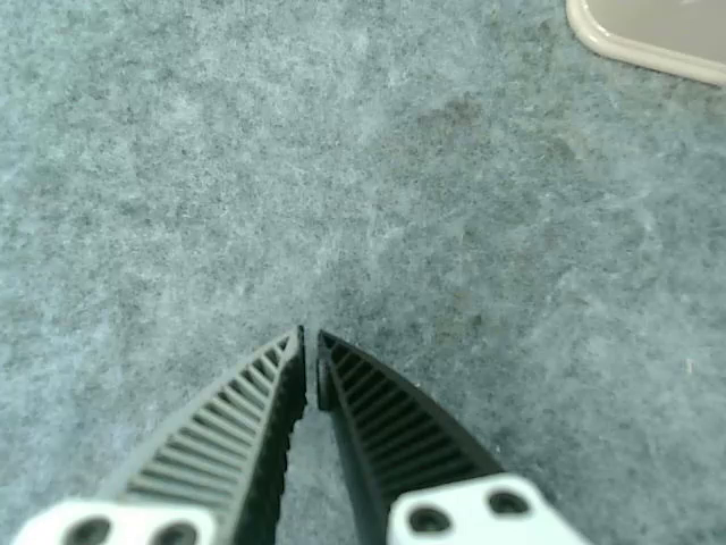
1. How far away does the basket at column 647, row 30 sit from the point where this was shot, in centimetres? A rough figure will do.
17
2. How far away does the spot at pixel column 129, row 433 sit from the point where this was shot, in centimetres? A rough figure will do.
15
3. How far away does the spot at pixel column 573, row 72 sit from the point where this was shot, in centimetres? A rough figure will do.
17
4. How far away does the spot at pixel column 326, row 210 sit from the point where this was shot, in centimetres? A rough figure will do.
16
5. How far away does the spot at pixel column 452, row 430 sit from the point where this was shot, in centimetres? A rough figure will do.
9
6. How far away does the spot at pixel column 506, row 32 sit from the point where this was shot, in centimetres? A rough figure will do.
17
